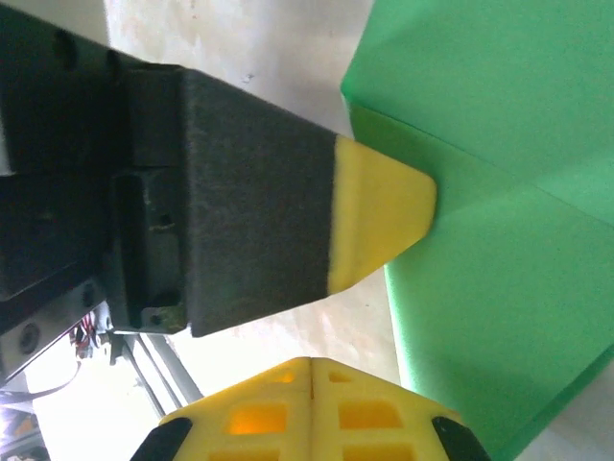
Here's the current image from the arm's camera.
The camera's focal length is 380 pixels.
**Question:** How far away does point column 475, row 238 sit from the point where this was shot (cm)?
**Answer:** around 10.0 cm

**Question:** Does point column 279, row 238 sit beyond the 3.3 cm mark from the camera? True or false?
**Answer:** true

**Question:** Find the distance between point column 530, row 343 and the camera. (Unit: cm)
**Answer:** around 9.3 cm

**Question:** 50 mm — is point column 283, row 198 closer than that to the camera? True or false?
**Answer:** false

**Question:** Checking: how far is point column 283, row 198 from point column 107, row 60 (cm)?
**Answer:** around 4.5 cm

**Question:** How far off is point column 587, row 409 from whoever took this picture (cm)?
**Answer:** around 8.6 cm

